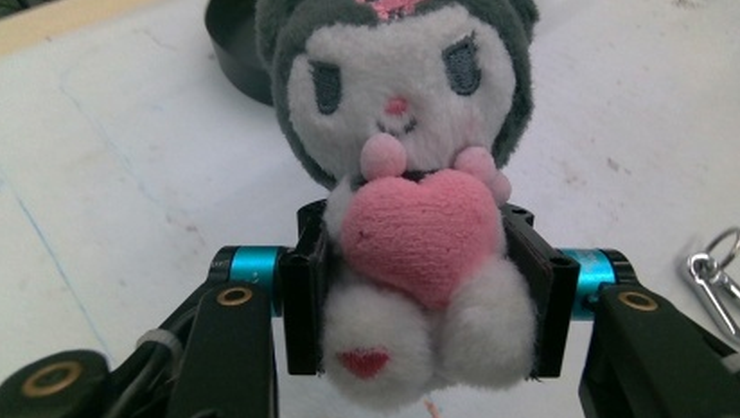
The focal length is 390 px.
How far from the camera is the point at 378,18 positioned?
66 millimetres

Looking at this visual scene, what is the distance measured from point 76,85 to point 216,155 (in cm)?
12.1

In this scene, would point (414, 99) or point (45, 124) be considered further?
point (45, 124)

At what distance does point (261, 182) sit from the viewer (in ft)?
0.75

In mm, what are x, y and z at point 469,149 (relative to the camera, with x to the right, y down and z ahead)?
(18, -10, 69)

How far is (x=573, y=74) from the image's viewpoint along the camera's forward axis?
288mm

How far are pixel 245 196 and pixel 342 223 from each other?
17.5cm

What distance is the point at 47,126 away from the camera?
0.807 ft

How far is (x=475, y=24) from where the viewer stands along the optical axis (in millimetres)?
66

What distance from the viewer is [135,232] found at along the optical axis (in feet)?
0.69

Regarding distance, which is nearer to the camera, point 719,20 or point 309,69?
point 309,69

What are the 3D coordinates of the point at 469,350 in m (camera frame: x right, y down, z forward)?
(0.016, 0.022, 0.061)

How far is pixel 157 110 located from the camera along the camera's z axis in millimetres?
256

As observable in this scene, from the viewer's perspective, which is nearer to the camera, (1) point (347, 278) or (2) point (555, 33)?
(1) point (347, 278)

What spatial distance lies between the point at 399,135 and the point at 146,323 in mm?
176

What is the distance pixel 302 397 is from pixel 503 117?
5.91 inches

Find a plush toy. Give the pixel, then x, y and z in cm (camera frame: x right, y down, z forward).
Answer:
(406,189), at (0.6, -0.3, 6.0)

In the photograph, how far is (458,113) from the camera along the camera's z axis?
2.62 inches
